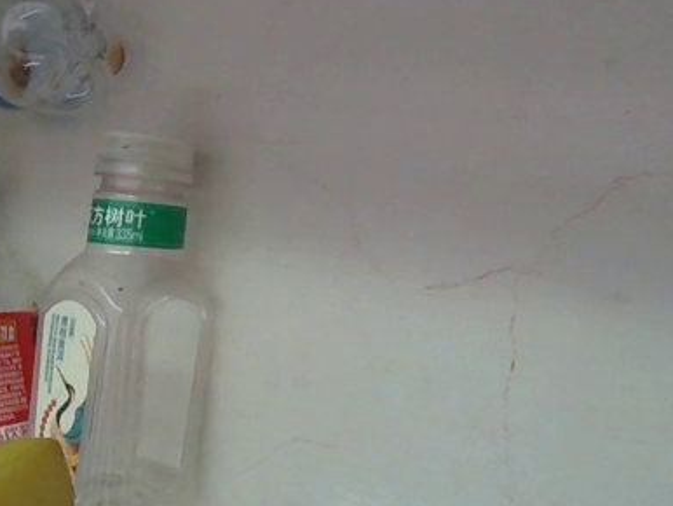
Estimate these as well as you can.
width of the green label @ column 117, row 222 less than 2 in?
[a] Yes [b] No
[a] Yes
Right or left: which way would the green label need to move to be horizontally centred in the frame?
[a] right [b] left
[a] right
